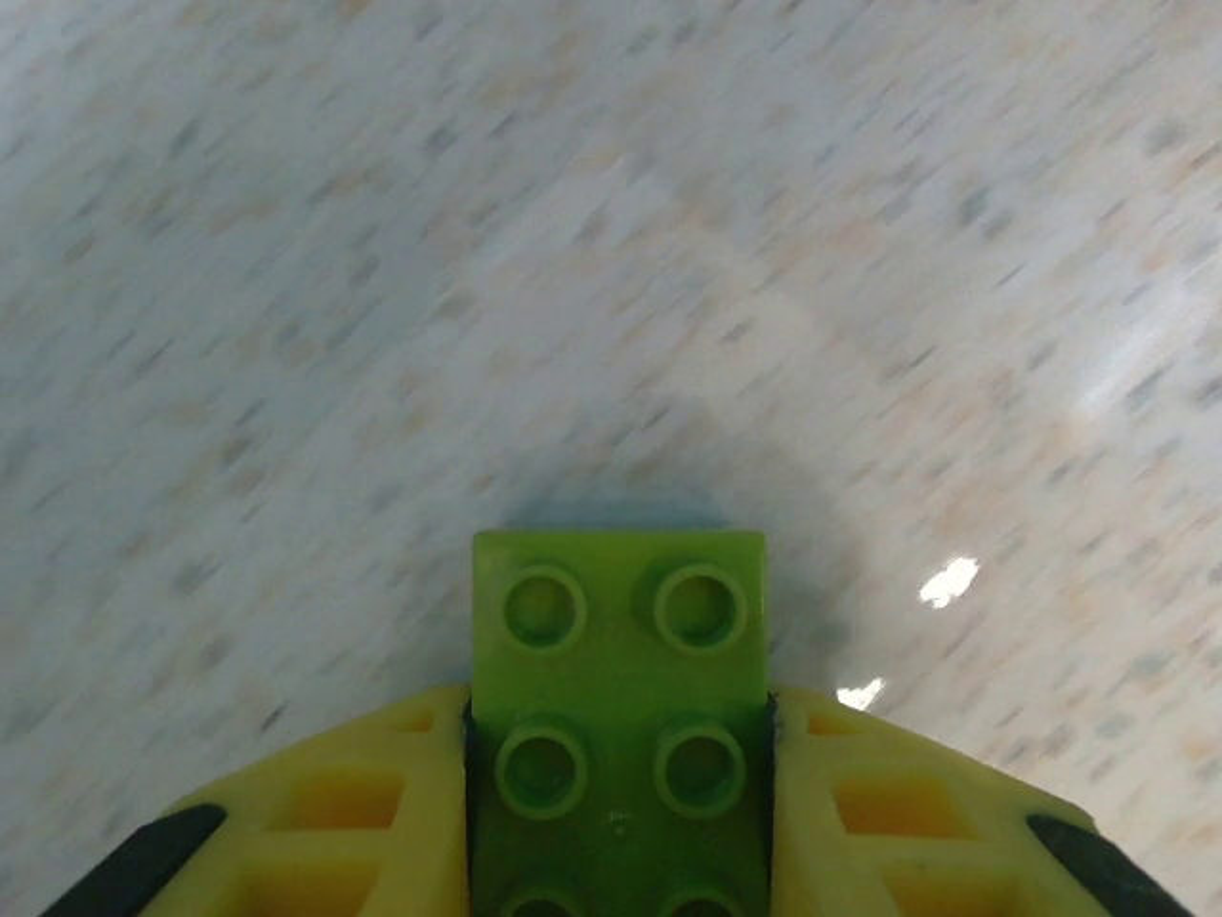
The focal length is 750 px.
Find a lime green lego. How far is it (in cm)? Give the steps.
Pixel: (621, 774)
Edge pixels: (476, 724), (770, 724)
Size in the image = 770 − 476 = 294 px
Real size ≈ 3.1 cm
Distance from the camera = focal length × real size ÷ size in the image = 750 × 3.1 ÷ 294 = 7.9 cm
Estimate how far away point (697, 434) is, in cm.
9.9
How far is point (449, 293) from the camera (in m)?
0.099
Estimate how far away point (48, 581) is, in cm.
9.8
